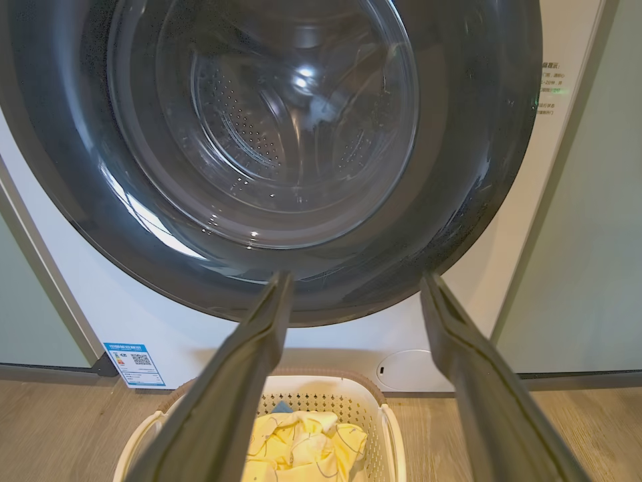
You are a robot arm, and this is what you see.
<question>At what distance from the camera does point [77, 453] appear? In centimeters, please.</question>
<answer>I'd say 55 cm.</answer>
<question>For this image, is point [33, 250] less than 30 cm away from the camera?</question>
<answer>no</answer>
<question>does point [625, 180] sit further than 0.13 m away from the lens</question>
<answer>yes</answer>
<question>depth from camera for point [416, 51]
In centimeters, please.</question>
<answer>The depth is 26 cm.</answer>
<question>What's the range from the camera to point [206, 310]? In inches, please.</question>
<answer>It's 17 in away.</answer>
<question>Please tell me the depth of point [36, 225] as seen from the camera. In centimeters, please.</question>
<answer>That's 42 cm.</answer>
